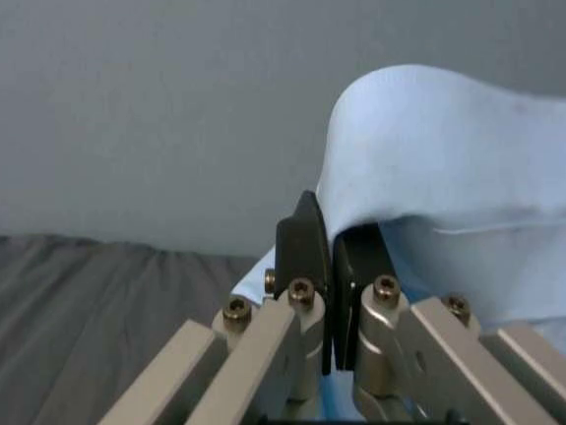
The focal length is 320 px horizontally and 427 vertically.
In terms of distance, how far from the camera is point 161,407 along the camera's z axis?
61 millimetres

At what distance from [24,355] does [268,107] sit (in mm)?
416

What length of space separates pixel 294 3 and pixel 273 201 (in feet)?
0.755

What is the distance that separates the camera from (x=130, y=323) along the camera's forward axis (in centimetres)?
46.8

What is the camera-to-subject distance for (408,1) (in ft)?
1.231

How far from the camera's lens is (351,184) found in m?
0.118

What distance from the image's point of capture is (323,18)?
0.393 metres

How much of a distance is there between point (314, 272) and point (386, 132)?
0.166 ft

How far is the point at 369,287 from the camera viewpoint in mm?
97

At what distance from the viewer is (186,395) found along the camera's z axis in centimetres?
6.7

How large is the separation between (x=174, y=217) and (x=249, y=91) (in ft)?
0.767

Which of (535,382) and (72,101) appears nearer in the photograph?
(535,382)

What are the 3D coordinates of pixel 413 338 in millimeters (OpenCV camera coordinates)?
(33, 24, 80)

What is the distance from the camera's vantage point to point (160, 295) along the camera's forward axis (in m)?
0.499

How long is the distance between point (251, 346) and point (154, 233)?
0.569 metres

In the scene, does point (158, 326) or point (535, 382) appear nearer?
point (535, 382)

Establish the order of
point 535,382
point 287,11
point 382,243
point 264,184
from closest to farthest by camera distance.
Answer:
point 535,382 → point 382,243 → point 287,11 → point 264,184

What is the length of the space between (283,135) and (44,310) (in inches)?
15.99

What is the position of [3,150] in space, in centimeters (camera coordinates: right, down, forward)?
(-46.8, -7.8, 54.4)

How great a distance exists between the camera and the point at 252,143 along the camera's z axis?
486mm

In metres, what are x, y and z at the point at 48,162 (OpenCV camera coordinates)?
(-0.395, -0.063, 0.547)

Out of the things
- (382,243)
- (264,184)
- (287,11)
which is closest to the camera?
(382,243)

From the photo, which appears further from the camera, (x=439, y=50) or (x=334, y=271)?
(x=439, y=50)
